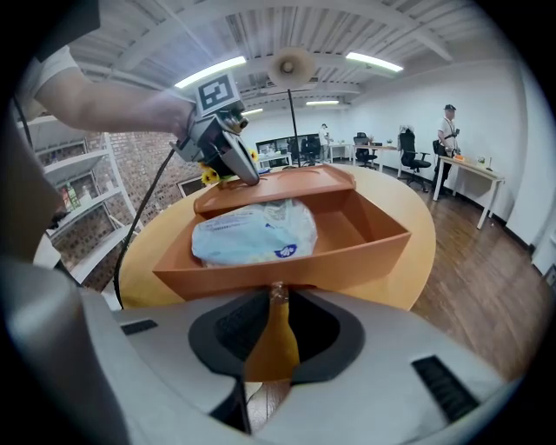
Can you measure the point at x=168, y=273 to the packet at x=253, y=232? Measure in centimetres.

Around 8.7 cm

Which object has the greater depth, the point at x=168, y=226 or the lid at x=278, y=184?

The point at x=168, y=226

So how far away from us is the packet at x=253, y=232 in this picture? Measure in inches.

Around 5.0 in

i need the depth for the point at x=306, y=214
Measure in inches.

Around 6.0 in

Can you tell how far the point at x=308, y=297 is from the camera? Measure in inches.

Around 3.2 in

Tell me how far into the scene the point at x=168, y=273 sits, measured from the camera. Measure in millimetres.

Around 90 mm

